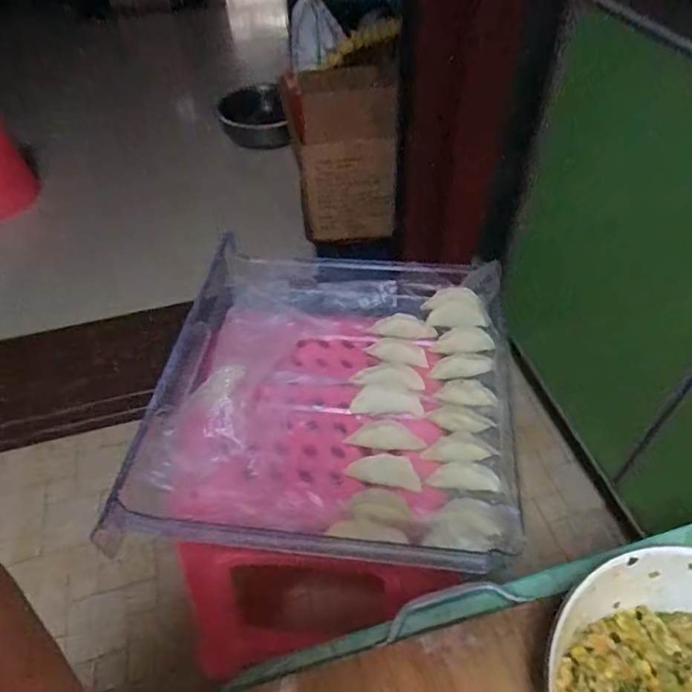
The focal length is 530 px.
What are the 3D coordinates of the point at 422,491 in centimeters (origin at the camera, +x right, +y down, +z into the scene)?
(7.6, 14.4, 53.1)

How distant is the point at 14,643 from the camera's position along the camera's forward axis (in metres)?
0.277

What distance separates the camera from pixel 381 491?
0.519 m

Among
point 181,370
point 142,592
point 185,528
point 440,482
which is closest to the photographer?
point 185,528

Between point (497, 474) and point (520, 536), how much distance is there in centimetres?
8.2

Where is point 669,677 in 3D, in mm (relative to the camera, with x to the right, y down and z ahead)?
(206, 211, 340)

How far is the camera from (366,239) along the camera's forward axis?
1320 mm

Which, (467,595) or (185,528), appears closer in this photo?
(467,595)

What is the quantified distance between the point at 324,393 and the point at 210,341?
145 mm

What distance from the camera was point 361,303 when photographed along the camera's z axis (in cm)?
71.4

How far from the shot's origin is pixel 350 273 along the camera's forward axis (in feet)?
2.320

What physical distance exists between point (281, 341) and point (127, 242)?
8.37 inches

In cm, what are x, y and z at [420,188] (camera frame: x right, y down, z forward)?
(15.2, -32.0, 108.9)

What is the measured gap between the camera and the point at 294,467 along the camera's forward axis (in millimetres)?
568

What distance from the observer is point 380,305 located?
0.706 metres

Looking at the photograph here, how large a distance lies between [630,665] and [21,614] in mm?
370

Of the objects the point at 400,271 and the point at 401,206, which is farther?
the point at 401,206

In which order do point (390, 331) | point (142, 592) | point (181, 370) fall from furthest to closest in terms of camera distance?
point (142, 592) > point (390, 331) > point (181, 370)

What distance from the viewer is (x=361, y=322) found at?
69.1 centimetres

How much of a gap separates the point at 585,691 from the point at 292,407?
373mm

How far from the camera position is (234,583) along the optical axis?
0.921 meters

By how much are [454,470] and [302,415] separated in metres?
0.178

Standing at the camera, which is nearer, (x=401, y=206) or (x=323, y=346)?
(x=323, y=346)
